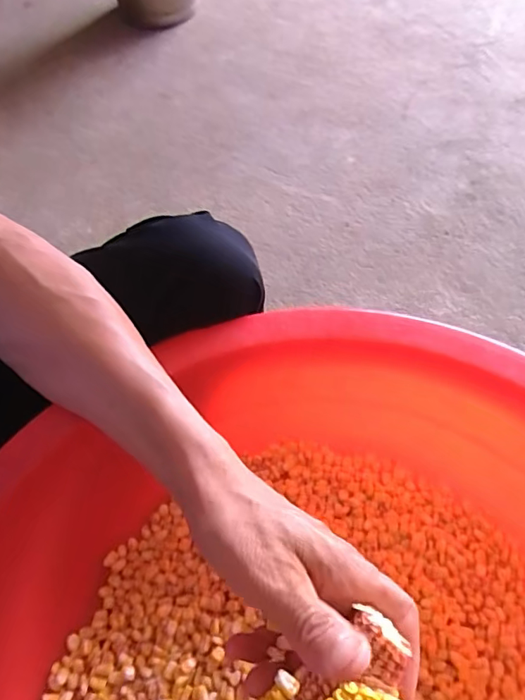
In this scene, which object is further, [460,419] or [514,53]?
[514,53]

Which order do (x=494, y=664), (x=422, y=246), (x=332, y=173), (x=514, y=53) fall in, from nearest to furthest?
1. (x=494, y=664)
2. (x=422, y=246)
3. (x=332, y=173)
4. (x=514, y=53)

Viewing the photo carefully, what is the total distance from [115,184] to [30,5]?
81.1 cm

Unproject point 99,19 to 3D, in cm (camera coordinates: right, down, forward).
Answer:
(-42.8, -86.5, 134.8)

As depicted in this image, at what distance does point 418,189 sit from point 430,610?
901 millimetres

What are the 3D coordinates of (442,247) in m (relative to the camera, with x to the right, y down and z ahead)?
(0.357, -0.200, 0.993)

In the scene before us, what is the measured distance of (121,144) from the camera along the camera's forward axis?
1.126 m

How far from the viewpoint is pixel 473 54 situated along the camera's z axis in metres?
1.268

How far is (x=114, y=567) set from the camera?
15.98 inches

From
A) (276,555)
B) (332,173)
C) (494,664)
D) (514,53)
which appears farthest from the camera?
(514,53)

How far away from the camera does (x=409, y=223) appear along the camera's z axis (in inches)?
40.22

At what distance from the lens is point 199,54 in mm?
1222

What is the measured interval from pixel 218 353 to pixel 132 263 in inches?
3.62

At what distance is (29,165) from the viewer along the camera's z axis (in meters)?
1.144

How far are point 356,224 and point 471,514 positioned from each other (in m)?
0.719

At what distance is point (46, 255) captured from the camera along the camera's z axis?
0.325 metres

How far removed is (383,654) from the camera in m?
0.221

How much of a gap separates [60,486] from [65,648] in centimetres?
13.4

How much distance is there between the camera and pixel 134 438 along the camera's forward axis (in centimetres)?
28.9

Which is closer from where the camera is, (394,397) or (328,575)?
(328,575)

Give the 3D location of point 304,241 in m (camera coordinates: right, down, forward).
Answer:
(0.084, -0.214, 1.005)

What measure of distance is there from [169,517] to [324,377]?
7.15 inches

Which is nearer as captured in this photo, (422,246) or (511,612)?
(511,612)
